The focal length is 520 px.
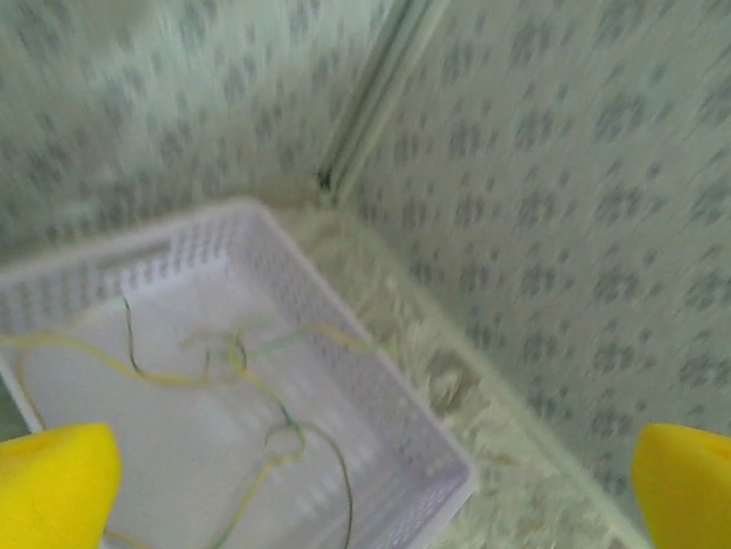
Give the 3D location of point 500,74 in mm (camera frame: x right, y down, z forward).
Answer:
(143, -212, 539)

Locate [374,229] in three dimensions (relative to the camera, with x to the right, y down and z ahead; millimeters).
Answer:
(12, -65, 751)

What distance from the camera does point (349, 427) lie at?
0.496m

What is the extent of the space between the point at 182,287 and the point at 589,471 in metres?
0.530

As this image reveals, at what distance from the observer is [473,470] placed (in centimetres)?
42.9

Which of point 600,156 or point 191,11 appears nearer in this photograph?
point 191,11

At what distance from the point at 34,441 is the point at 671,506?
104 mm

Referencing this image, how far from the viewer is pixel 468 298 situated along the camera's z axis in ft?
2.221

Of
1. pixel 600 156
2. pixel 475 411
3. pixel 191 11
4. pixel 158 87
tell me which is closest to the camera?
pixel 191 11

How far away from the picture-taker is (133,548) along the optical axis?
0.373 metres

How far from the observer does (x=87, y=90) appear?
0.393 m

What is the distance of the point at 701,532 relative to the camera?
77mm

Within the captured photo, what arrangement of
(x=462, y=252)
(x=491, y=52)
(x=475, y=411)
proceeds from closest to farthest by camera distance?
(x=491, y=52) < (x=475, y=411) < (x=462, y=252)

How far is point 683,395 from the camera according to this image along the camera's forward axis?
53.0cm

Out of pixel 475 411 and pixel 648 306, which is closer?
pixel 648 306

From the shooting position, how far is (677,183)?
464 millimetres

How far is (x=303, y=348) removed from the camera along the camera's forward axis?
527mm

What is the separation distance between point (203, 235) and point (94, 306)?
11.4cm

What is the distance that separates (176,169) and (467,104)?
32.5 centimetres

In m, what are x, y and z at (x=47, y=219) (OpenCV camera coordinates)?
(-0.291, -0.051, 0.467)

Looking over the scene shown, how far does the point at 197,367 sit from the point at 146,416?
0.199 ft

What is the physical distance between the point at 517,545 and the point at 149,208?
504 mm

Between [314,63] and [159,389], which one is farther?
[314,63]
